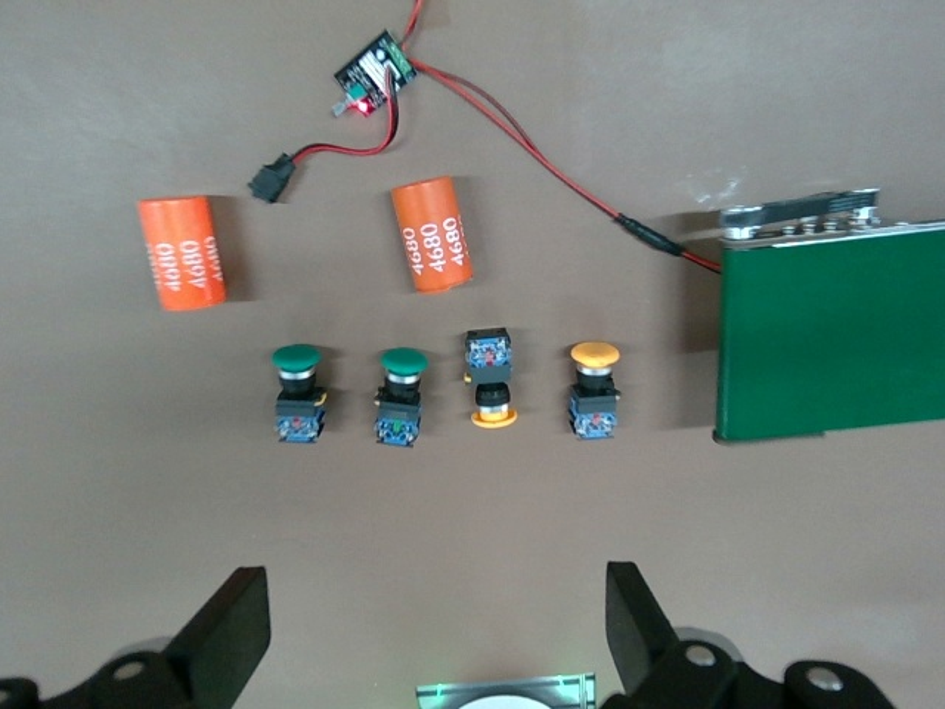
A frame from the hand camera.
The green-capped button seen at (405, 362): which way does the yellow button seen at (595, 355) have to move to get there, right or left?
left
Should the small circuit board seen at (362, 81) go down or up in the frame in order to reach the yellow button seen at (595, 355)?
down
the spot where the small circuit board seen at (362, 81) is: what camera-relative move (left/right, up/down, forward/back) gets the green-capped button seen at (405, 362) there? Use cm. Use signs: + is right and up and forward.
[-2.4, 20.1, -5.6]
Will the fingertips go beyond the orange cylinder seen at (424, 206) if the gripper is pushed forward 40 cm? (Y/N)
Y
